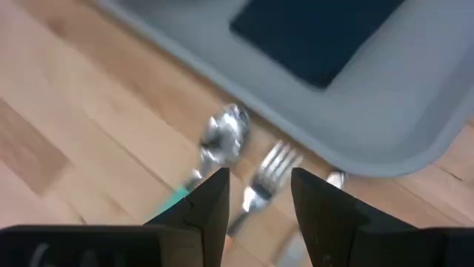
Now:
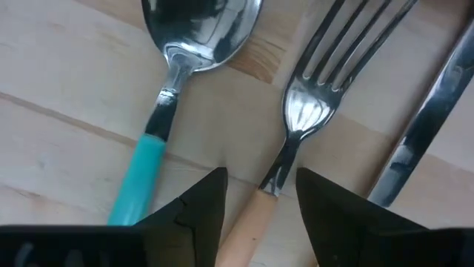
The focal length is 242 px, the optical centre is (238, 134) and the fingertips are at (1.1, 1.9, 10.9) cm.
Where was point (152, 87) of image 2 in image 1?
[189, 167]
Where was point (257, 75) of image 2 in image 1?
[237, 176]
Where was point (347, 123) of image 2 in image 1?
[274, 213]
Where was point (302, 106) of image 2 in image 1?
[253, 195]
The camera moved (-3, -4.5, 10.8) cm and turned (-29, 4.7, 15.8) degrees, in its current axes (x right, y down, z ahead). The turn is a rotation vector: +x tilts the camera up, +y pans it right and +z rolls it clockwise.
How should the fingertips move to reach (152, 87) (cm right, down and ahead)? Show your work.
Match in image 1: (189, 167)
Lens distortion: small
With the camera's turn undone = (189, 167) rotated by (29, -4.7, -15.8) degrees = (159, 58)
Shift in y = 58 - 87 = -29 px
Pixels from centre = 58 - 134 = -76 px
Depth = (focal length · move down - pixels from centre · move ahead) / shift = (242 · (-4.5) - (-76) · 10.8) / (-29) = (-1089 - (-820.8)) / (-29) = -268.2 / (-29) = 9.2 cm
Right of the camera = (x - centre x) · depth / focal length = (152 - 238) · 9.2 / 242 = -3.3 cm
Down from the camera = (y - centre y) · depth / focal length = (87 - 134) · 9.2 / 242 = -1.8 cm
From the fingertips = (right, down, depth) - fingertips = (-3.3, -1.8, 9.2) - (1.1, 1.9, 10.9) = (-4.4, -3.7, -1.7) cm
Between the fingers? no
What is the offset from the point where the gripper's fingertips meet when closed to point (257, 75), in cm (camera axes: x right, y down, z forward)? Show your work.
Match in image 1: (237, 176)
Lens distortion: small
With the camera's turn undone = (237, 176) rotated by (29, -4.7, -15.8) degrees = (211, 53)
Shift in x = 211 - 257 = -46 px
Pixels from centre = 211 - 238 = -27 px
Depth = (focal length · move right - pixels from centre · move ahead) / shift = (242 · (-3) - (-27) · 10.8) / (-46) = (-726 - (-291.6)) / (-46) = -434.4 / (-46) = 9.4 cm
Right of the camera = (x - centre x) · depth / focal length = (257 - 238) · 9.4 / 242 = 0.7 cm
Down from the camera = (y - centre y) · depth / focal length = (75 - 134) · 9.4 / 242 = -2.3 cm
From the fingertips = (right, down, depth) - fingertips = (0.7, -2.3, 9.4) - (1.1, 1.9, 10.9) = (-0.4, -4.2, -1.5) cm
Between the fingers? no
